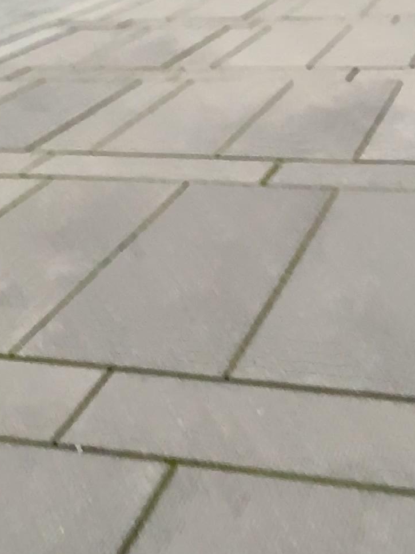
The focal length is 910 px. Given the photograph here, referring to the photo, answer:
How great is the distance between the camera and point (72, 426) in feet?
8.67

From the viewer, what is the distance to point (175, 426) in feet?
8.52

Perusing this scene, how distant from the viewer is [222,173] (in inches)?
181

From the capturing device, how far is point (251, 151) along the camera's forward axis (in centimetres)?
485

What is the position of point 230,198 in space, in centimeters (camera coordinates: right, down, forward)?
(11, -37, 426)

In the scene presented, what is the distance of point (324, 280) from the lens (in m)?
3.37

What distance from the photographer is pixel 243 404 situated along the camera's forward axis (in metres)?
2.66

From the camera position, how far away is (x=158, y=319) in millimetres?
3197

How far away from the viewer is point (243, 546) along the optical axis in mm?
2119

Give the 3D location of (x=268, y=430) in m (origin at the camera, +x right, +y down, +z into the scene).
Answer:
(0.17, 0.42, 2.53)

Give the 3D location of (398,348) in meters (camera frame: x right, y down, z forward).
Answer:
(0.60, 0.23, 2.86)

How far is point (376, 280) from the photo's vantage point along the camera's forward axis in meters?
3.33
